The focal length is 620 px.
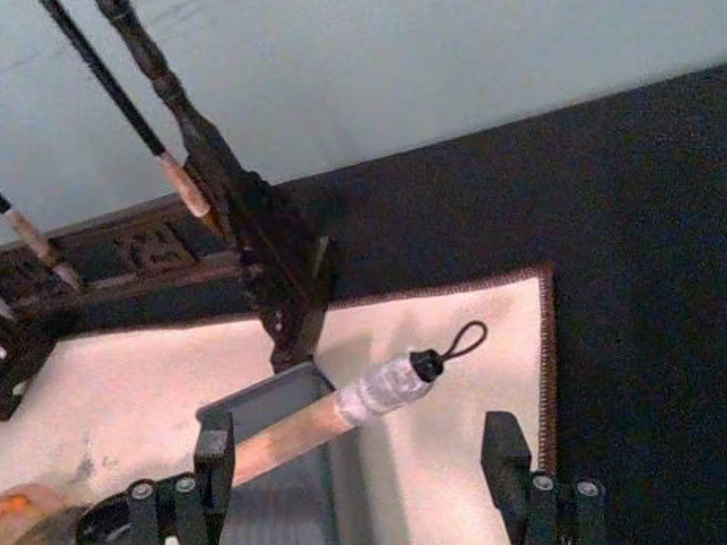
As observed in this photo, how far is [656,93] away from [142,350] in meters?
0.375

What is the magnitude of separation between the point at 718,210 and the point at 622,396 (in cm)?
11.0

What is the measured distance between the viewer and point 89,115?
511 mm

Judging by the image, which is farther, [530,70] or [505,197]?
[530,70]

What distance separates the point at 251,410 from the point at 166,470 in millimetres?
104

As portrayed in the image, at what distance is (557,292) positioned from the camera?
312mm

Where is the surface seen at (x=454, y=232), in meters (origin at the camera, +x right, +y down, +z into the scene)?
(0.055, -0.025, 0.378)

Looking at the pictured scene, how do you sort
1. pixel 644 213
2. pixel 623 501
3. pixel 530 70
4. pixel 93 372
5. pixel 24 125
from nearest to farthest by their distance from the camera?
pixel 623 501 → pixel 644 213 → pixel 530 70 → pixel 93 372 → pixel 24 125

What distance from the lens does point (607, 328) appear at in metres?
0.285

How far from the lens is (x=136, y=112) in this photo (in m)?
0.277

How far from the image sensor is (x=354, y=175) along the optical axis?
0.475m

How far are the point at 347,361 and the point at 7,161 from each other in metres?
0.435

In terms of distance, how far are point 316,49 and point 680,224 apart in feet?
0.850

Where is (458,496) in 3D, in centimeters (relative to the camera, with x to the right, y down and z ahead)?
(3.8, 9.1, 25.8)

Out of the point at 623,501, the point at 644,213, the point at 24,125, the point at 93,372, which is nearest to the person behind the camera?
the point at 623,501

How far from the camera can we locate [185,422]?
358 mm

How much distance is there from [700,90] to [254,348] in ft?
0.997

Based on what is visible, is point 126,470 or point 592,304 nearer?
point 592,304

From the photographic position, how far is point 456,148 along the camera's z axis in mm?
438

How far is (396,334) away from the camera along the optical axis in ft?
1.099

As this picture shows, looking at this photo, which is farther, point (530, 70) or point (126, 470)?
point (530, 70)

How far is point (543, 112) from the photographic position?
43.2cm

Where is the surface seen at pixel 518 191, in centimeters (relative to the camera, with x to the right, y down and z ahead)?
(9.3, -4.9, 37.7)
